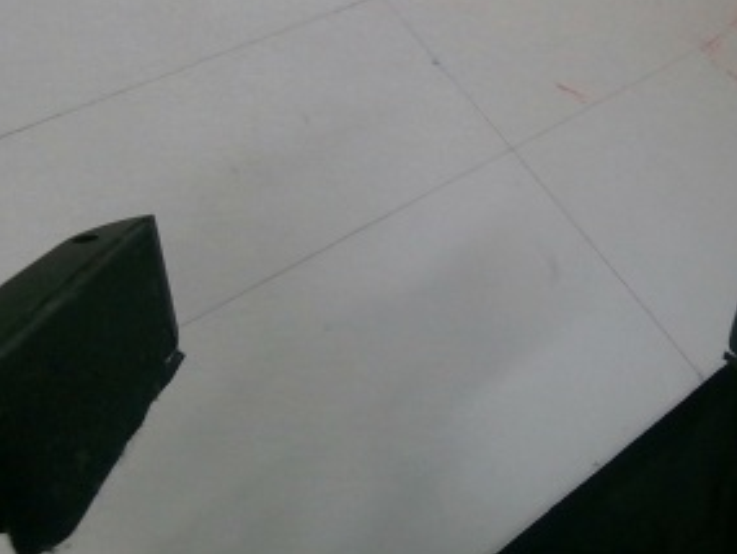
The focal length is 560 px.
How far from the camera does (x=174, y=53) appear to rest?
0.722 ft

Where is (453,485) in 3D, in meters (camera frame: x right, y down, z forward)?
(0.025, 0.060, 0.159)

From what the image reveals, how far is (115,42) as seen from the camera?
0.22m

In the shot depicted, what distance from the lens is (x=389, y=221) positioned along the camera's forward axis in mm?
195

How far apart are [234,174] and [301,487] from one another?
0.11 metres

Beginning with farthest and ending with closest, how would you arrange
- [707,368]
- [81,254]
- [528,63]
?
[528,63] > [707,368] > [81,254]

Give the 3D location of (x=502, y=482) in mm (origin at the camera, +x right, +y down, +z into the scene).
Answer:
(40, 60, 160)

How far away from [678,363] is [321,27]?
0.611 ft

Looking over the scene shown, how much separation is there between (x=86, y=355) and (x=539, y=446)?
0.442 ft

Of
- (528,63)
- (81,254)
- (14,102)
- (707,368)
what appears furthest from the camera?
(528,63)

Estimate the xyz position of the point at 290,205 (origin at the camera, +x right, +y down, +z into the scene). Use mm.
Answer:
(-26, -24, 195)

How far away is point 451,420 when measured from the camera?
0.17 meters

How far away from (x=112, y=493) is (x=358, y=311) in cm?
8.4

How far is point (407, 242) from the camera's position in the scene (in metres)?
0.19

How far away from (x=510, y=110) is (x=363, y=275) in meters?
0.09

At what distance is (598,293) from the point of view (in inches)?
7.40

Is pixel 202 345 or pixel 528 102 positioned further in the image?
pixel 528 102

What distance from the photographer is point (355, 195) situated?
19.8 cm

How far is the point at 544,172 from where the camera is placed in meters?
0.21

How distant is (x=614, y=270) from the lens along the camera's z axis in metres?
0.19

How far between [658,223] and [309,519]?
15.9cm

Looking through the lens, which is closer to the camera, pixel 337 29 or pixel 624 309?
pixel 624 309
